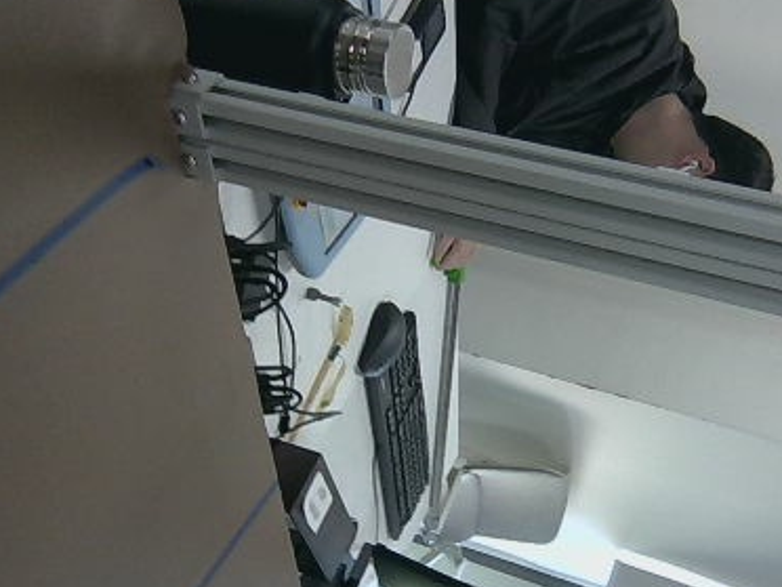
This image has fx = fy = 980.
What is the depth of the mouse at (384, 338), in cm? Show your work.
Real size ≈ 10.0 cm
Edges: (374, 375), (395, 304)
Size in the image = √((395 - 374)² + (375 - 304)²) = 74 px
Distance = focal length × real size / size in the image = 980 × 10.0 / 74 = 132.4 cm
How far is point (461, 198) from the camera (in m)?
0.562
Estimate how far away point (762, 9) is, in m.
2.373
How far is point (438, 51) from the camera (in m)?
1.272
